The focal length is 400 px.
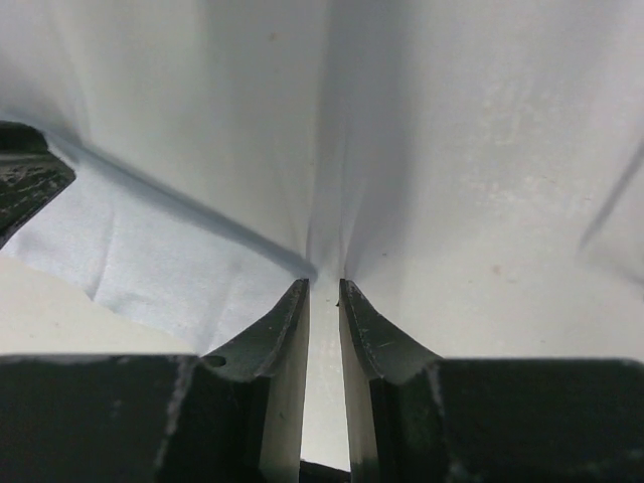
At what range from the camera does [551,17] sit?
0.105 metres

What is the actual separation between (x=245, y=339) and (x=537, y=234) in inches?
4.01

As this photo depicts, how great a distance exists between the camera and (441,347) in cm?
16.0

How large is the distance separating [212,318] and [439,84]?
0.434ft

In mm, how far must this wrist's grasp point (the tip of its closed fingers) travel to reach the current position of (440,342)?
53

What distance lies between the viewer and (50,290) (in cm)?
19.3

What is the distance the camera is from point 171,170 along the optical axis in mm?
149

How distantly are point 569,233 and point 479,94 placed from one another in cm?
5.5

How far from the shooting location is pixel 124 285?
0.180 meters

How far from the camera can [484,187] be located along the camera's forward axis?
128 millimetres

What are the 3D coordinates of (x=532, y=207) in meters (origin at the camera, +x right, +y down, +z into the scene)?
(0.067, -0.012, 0.128)

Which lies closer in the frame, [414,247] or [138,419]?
[138,419]

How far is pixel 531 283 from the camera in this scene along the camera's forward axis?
0.457 ft

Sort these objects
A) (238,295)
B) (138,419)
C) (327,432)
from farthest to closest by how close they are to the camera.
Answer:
(327,432)
(238,295)
(138,419)

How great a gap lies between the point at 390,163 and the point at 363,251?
35mm

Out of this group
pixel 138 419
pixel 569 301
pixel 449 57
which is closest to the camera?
pixel 138 419

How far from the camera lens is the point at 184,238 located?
0.529ft

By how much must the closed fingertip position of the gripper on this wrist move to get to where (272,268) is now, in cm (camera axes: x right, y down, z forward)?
(-2.1, -0.7, 0.9)

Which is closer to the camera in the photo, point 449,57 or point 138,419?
point 138,419

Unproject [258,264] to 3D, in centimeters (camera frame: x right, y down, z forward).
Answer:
(-2.8, 0.8, 15.9)

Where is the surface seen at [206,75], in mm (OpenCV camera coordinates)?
(-40, -56, 131)

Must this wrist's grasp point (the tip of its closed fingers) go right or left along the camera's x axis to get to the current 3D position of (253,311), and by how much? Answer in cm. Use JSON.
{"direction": "left", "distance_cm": 3.1}

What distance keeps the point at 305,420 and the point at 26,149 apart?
0.552ft

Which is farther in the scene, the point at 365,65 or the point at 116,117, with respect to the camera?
the point at 116,117

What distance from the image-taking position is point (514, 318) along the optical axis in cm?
14.7

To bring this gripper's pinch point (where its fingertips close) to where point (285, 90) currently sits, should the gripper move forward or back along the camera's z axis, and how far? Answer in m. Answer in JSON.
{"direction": "back", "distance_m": 0.022}

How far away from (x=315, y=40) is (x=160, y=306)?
0.132m
